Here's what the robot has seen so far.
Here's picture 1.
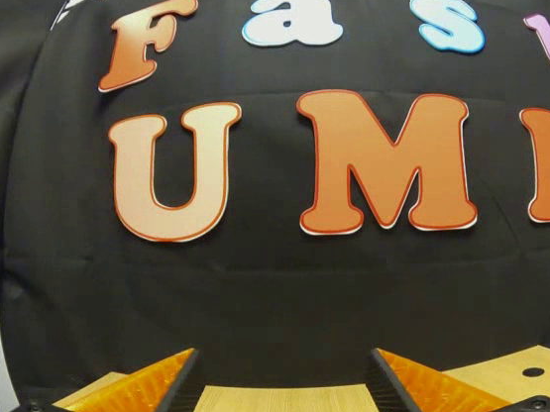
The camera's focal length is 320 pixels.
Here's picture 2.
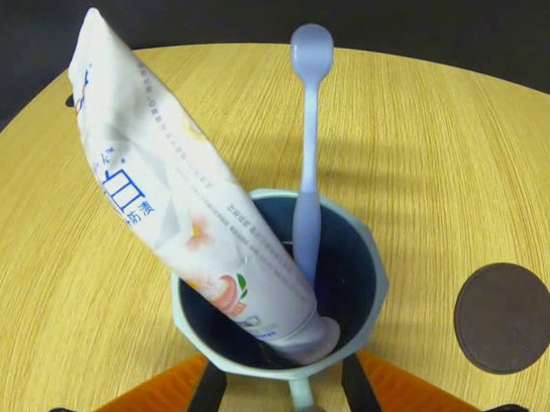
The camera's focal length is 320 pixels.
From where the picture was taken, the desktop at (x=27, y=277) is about 21.1 cm away.
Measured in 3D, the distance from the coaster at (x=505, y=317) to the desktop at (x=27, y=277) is 38.2 cm.
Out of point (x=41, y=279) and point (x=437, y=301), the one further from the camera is point (x=41, y=279).
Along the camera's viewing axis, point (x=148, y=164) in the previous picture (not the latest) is 65.9 cm out.
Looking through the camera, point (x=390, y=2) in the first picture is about 63.0 cm away.
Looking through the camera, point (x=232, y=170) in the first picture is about 63.3 cm away.
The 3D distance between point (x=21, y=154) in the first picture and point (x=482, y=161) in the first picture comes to 111.6 cm.
